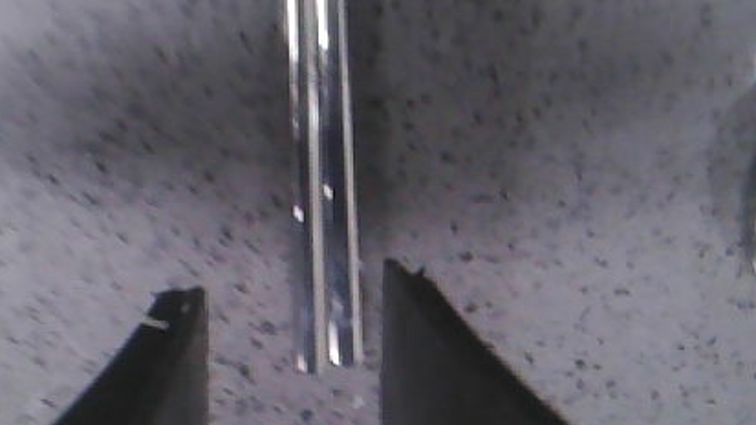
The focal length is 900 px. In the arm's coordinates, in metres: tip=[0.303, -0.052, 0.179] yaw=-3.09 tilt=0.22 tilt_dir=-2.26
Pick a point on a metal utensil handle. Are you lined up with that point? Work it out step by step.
Metal utensil handle: pixel (328, 303)
Going straight down, the gripper lands at: (253, 201)
Gap right in the picture: about 0.016 m
Gap up in the picture: about -0.024 m
Picture right, in the arm's axes = (cos(yaw), sin(yaw)) = (cos(-3.09), sin(-3.09)) = (-0.999, -0.052)
Picture up, in the arm's axes = (-sin(yaw), cos(yaw)) = (0.052, -0.999)
Move = gap right * picture right + gap up * picture up = 0.016 * (-0.999, -0.052) + (-0.024) * (0.052, -0.999) = (-0.017, 0.023) m
Target = tip + move = (0.303, -0.052) + (-0.017, 0.023) = (0.286, -0.029) m
Length of the move = sqrt((-0.017)^2 + 0.023^2) = 0.029 m
Lined up (within 0.02 m)? 0.029 >= 0.02, so no
